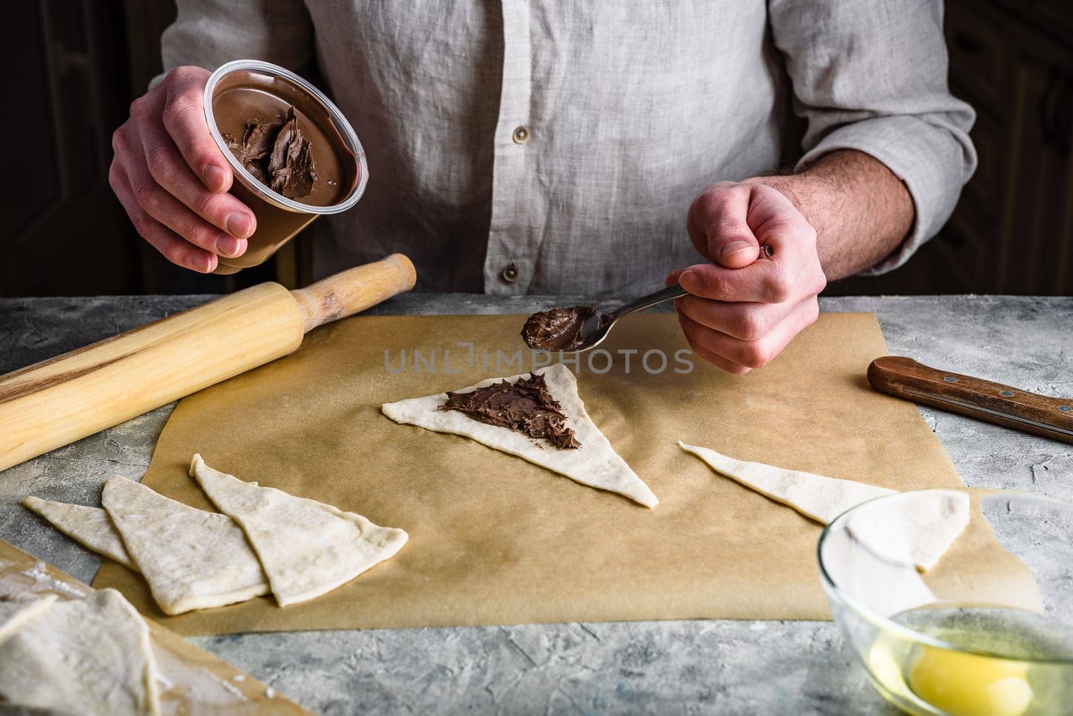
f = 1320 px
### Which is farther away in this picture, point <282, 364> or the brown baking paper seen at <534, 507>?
Point <282, 364>.

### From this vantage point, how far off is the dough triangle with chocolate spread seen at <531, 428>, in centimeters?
68.6cm.

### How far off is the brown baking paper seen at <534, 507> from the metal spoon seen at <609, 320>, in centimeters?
15.4cm.

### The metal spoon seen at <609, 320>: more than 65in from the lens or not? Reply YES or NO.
NO.

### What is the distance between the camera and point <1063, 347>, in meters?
0.768m.

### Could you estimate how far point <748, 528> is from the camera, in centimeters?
60.7cm.

